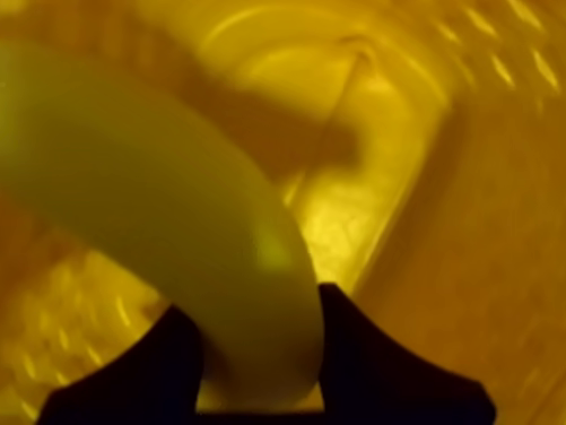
From where the picture was taken, the spot at pixel column 298, row 111 is about 181mm away.
From where the picture was taken, the spot at pixel column 499, row 356 is about 141mm away.
From where the picture was taken, the spot at pixel column 467, row 50 is about 157mm away.
